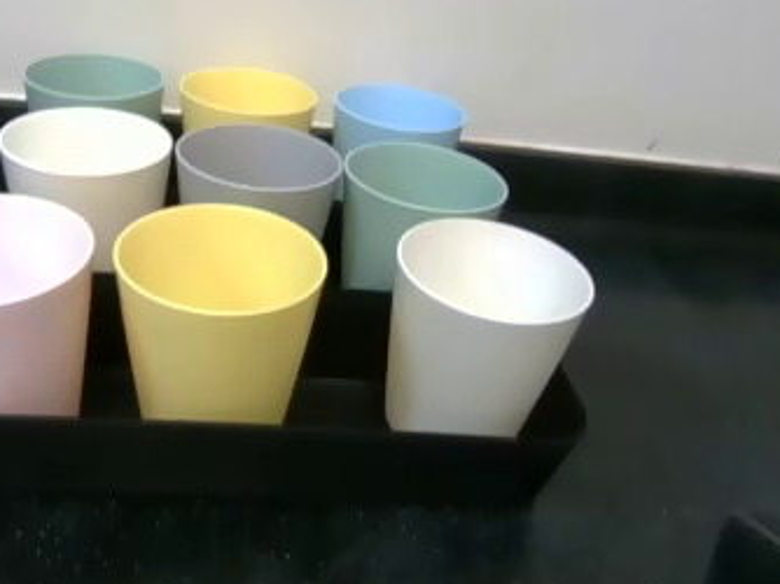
If the image were rotated by 180 degrees, would the yellow cup at (220, 262) lie to the left or right of the white cup at (496, 290)?
Answer:
Right.
If the yellow cup at (220, 262) and the white cup at (496, 290) swapped places, would the yellow cup at (220, 262) end up farther left in the picture?
Answer:
No.
